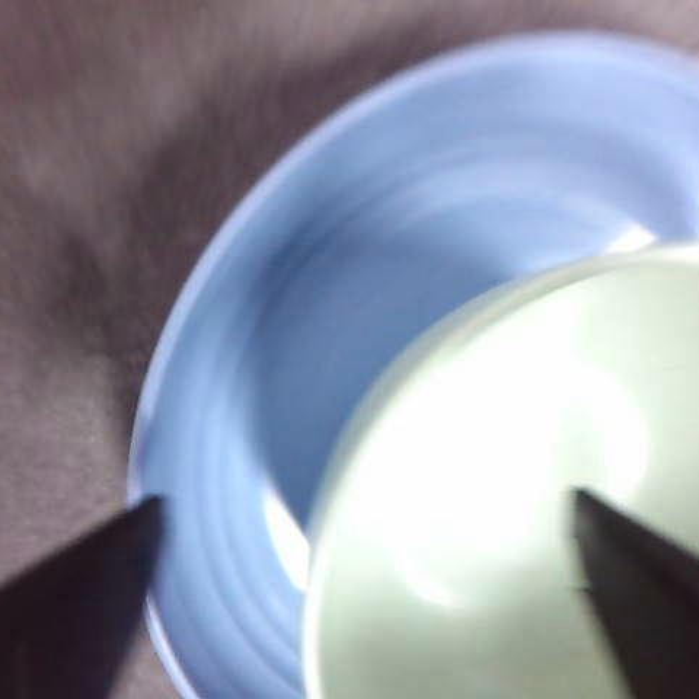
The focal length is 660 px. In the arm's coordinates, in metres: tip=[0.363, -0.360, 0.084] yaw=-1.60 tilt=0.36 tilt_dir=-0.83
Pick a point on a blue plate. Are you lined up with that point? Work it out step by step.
Blue plate: pixel (510, 159)
Spot straight below the gripper: (325, 444)
Gap right in the image ≈ 0.048 m
Gap up in the image ≈ 0.072 m
Image right, in the arm's axes = (cos(yaw), sin(yaw)) = (cos(-1.60), sin(-1.60)) = (-0.029, -1.000)
Image up, in the arm's axes = (-sin(yaw), cos(yaw)) = (1.000, -0.029)
Move = gap right * image right + gap up * image up = 0.048 * (-0.029, -1.000) + 0.072 * (1.000, -0.029) = (0.071, -0.050) m
New position = tip + move = (0.363, -0.360) + (0.071, -0.050) = (0.434, -0.410) m
Length of the move = sqrt(0.071^2 + (-0.050)^2) = 0.087 m
Lined up (within 0.02 m)? 0.087 >= 0.02, so no
